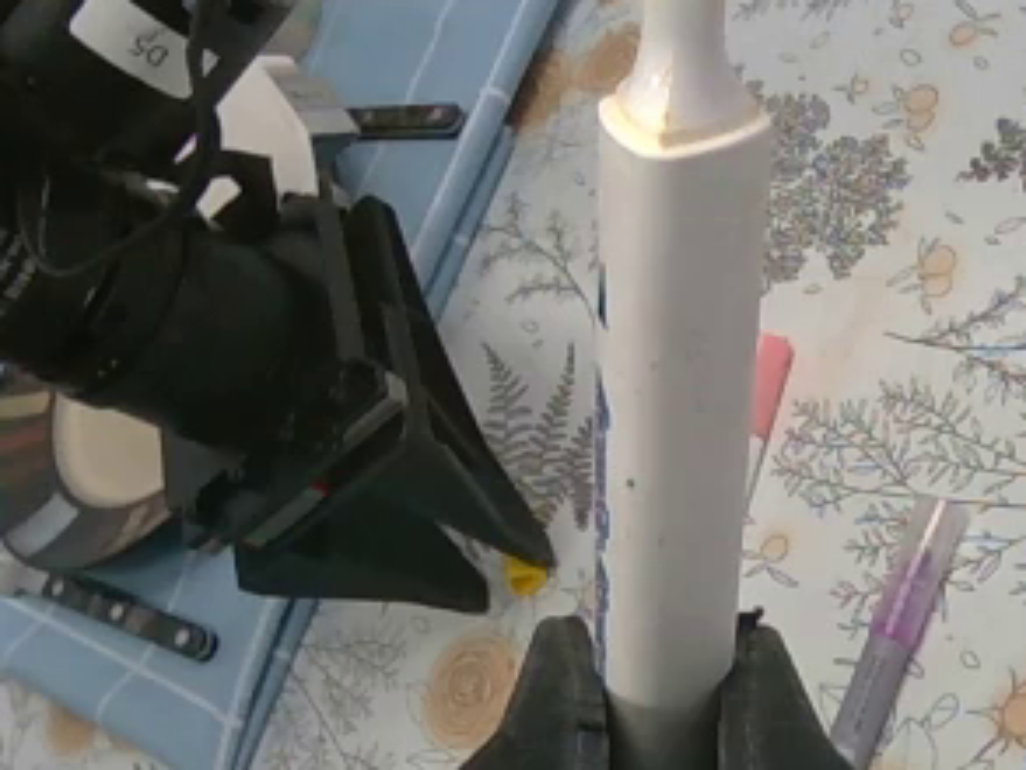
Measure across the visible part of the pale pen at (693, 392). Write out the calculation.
Physical size ~ 1.1 cm
Edges: (600, 389), (750, 395)
Size in pixels = sqrt((750 - 600)**2 + (395 - 389)**2) = 150 px
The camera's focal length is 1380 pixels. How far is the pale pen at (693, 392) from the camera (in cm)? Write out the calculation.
Distance = focal length * physical size / size in pixels = 1380 * 1.1 / 150 = 10.1 cm
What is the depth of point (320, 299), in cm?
36.8
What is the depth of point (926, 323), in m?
0.385
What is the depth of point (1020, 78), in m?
0.399
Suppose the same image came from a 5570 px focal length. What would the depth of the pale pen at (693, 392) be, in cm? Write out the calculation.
Distance = focal length * physical size / size in pixels = 5570 * 1.1 / 150 = 40.8 cm
